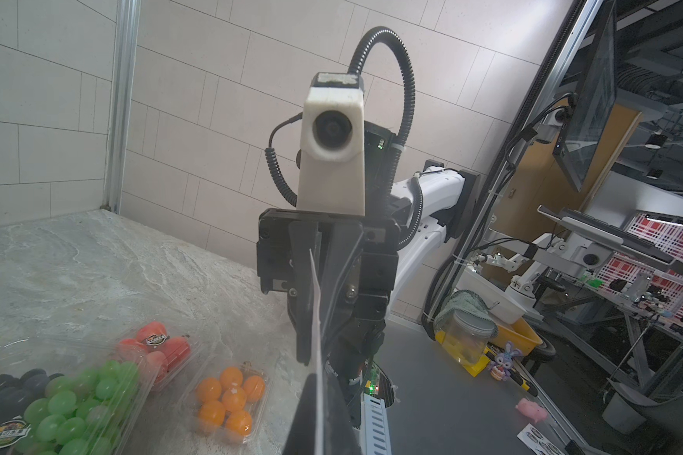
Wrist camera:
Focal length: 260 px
claw alignment to the grape box seen at (x=72, y=412)	left 0.22 meters / down 0.15 meters
gripper approach distance the orange box seen at (x=229, y=404)	0.14 meters
tool tip to the grape box seen at (x=72, y=412) along axis	0.07 meters
required lateral move for the orange box seen at (x=229, y=404)	left
